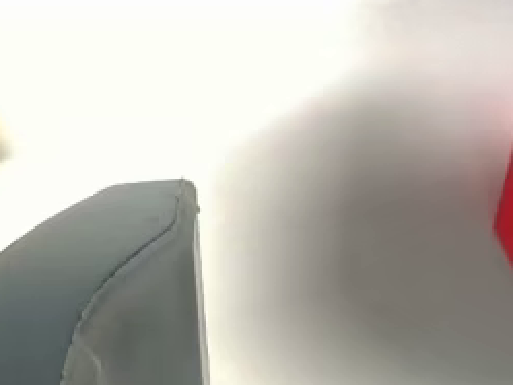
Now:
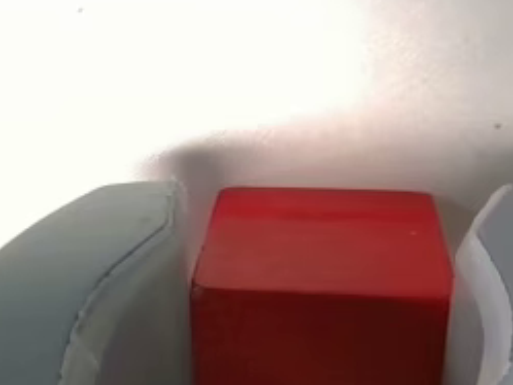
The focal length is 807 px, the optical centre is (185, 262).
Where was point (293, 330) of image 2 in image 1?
out of view
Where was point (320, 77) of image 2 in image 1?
out of view
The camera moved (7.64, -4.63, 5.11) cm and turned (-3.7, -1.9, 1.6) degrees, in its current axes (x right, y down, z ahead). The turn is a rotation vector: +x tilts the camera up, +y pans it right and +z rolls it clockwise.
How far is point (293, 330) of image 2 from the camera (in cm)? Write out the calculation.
Same point in image 1: out of view, so can't triangulate
Depth by eye ≈ 11.9 cm
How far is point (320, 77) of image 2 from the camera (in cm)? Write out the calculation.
Same point in image 1: out of view, so can't triangulate
Depth by eye ≈ 14.4 cm
